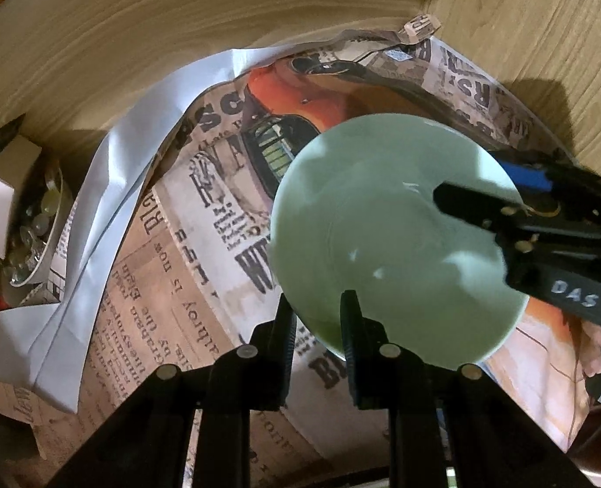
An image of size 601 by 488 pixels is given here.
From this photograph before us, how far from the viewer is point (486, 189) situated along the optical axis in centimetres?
13.3

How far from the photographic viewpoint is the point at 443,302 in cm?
14.6

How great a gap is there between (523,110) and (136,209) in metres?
0.365

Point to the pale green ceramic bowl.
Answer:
(389, 246)

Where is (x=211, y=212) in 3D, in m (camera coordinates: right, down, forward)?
(-0.060, -0.021, 0.174)

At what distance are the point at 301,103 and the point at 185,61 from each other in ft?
0.362

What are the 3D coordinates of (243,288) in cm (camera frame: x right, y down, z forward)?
(-3.4, 2.7, 15.7)

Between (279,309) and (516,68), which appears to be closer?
(279,309)

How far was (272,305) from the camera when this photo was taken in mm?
153

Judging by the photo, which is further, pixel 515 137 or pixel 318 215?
pixel 515 137

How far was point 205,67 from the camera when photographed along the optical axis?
0.185 metres

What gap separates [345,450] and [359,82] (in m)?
0.296

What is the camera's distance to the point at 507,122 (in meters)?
0.202

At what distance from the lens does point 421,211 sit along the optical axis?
163mm

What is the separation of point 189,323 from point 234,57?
0.215m

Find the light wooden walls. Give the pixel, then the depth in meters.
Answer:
(188, 23), 0.142 meters

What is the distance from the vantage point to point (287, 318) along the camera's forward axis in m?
0.101

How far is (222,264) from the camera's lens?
0.532 ft

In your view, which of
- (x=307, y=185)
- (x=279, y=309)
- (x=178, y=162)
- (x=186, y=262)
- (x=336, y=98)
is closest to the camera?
(x=279, y=309)
